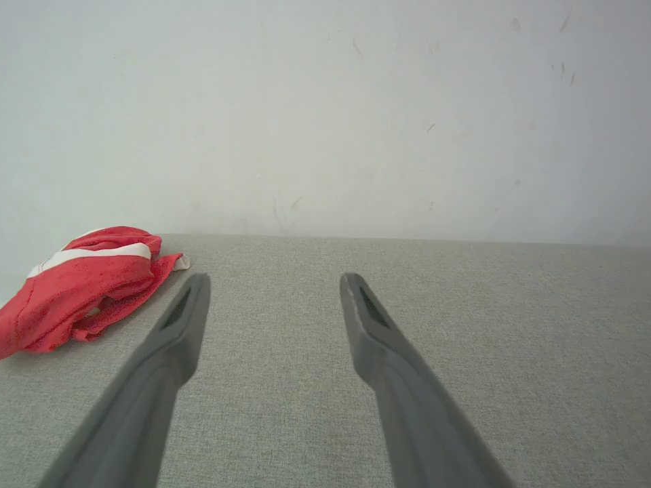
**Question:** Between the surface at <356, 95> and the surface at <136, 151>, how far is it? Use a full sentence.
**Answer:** As the crow flies, the surface at <136, 151> to the surface at <356, 95> is 36.8 cm.

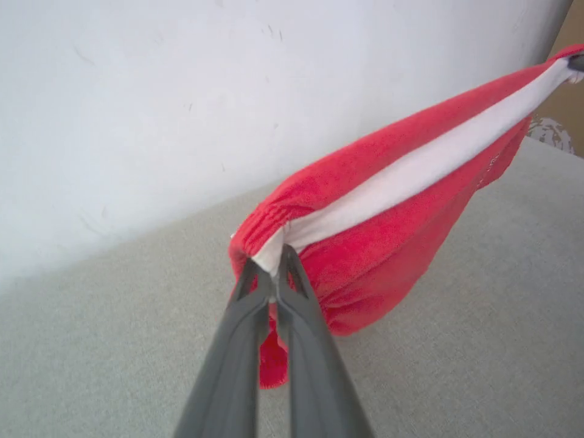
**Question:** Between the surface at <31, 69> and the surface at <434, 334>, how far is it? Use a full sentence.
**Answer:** As the crow flies, the surface at <434, 334> to the surface at <31, 69> is 46.2 cm.

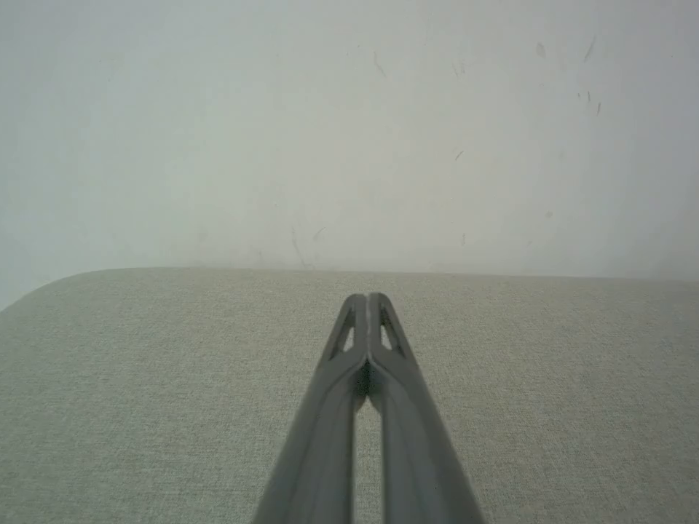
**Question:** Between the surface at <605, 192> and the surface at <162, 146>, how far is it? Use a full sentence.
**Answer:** As the crow flies, the surface at <162, 146> to the surface at <605, 192> is 64.6 cm.

